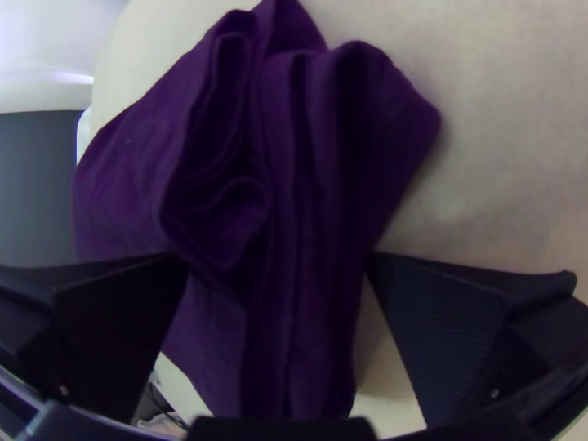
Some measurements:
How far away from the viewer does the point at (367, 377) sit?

12.6 cm

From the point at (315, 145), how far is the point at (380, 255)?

4.5 cm

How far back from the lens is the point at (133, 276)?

6.6 cm

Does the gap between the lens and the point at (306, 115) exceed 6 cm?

yes

